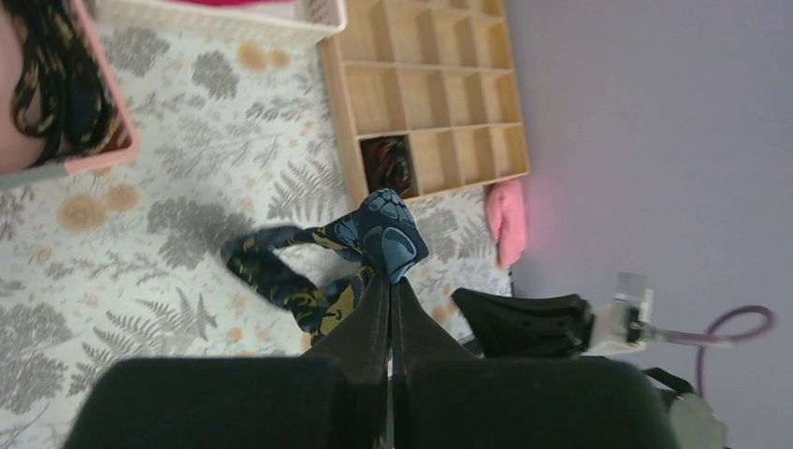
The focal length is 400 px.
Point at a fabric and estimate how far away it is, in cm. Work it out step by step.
Pixel: (505, 206)
Endpoints: (503, 181), (510, 265)
Size in the image = √((510 - 503)² + (265 - 181)²) = 84 px
Real size ≈ 19.3 cm
Depth = focal length × real size / size in the image = 400 × 19.3 / 84 = 91.9 cm
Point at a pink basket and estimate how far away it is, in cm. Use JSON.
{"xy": [21, 147], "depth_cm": 39.3}
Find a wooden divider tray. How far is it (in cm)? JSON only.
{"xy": [420, 70], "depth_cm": 70.3}
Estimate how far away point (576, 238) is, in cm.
85.1
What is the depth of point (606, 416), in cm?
3.1
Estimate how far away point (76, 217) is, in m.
0.425
